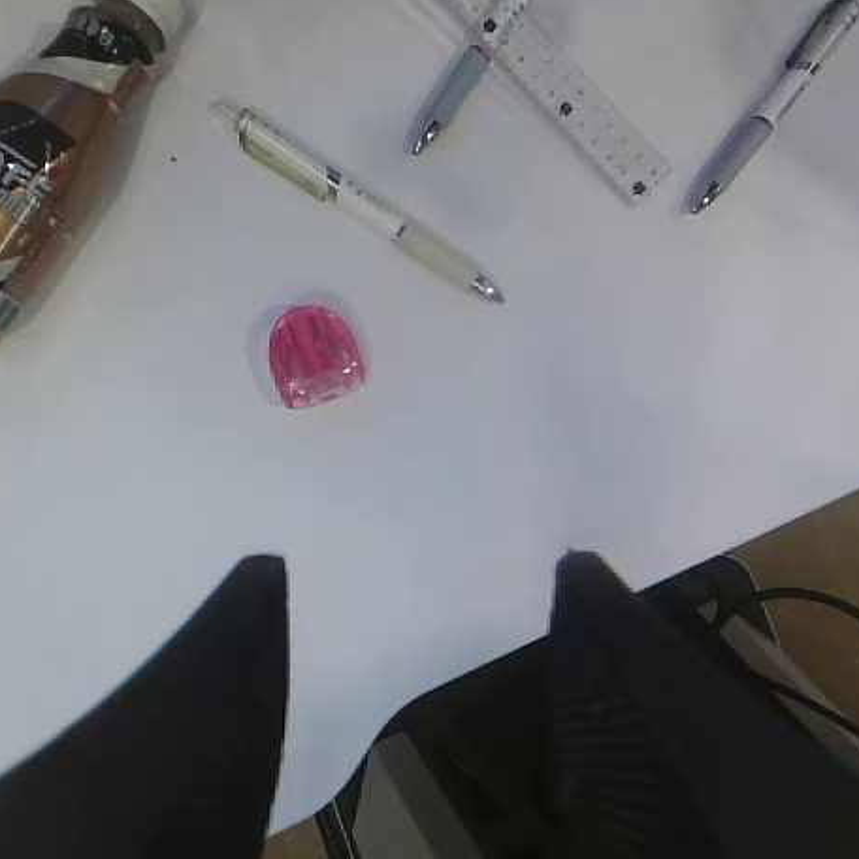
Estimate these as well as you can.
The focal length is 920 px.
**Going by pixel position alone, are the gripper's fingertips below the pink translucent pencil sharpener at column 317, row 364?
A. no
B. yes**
B. yes

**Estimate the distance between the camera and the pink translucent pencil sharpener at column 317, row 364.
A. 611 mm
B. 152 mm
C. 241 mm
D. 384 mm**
D. 384 mm

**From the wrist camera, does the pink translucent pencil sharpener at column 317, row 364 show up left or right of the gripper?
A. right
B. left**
B. left

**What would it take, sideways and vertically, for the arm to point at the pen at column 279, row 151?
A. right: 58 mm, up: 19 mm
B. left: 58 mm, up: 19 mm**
B. left: 58 mm, up: 19 mm

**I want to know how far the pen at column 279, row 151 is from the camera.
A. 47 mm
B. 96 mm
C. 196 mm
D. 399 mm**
D. 399 mm

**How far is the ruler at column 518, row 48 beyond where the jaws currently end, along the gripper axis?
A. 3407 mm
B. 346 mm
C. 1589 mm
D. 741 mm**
B. 346 mm

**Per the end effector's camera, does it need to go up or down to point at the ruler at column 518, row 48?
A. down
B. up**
B. up

